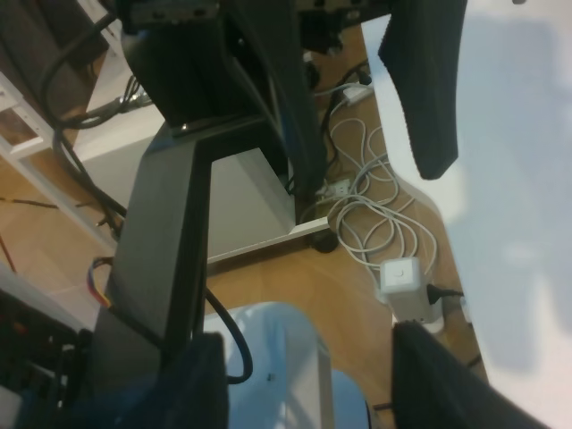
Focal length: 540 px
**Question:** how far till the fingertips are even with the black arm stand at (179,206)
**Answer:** Roughly 30.8 cm.

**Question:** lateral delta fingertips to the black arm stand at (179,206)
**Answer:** 8.0 cm left.

